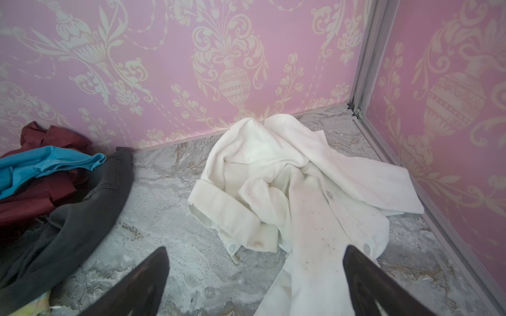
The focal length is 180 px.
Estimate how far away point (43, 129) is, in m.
0.492
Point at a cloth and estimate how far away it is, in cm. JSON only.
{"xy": [46, 255], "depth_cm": 30.5}
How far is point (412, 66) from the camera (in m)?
0.333
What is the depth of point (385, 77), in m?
0.405
